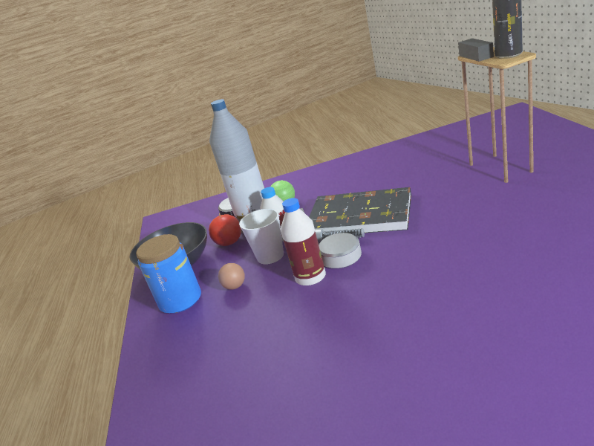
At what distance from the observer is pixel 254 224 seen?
1.097 metres

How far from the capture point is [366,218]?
110.2 cm

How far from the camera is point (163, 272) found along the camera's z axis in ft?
3.111

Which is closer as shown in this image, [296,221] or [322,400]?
[322,400]

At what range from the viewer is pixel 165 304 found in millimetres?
984

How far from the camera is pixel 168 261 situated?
94.5 centimetres

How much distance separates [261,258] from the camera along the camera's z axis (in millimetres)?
1070

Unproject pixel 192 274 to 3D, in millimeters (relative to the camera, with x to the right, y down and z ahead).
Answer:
(-205, 102, 1003)

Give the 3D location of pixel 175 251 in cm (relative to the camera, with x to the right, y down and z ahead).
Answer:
(-22.8, 5.4, 95.7)

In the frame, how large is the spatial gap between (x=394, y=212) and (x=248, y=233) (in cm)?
31.7

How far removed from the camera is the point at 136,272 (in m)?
1.180

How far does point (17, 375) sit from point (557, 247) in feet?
6.587

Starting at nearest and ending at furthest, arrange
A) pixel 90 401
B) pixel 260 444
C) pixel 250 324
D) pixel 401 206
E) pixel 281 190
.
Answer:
pixel 260 444, pixel 250 324, pixel 401 206, pixel 281 190, pixel 90 401

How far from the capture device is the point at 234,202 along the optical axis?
1179mm

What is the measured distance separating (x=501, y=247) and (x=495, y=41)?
42.5 centimetres

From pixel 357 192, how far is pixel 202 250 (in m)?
0.389

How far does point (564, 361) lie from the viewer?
2.256 ft

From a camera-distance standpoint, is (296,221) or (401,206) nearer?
(296,221)

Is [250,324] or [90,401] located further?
[90,401]

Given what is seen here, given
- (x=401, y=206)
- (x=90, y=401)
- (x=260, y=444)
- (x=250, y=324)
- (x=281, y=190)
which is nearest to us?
(x=260, y=444)

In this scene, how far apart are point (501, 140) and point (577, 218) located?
1.398 ft

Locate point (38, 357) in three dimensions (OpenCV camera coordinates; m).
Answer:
(-1.062, 0.550, 2.090)

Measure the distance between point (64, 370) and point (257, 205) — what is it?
1.285 meters
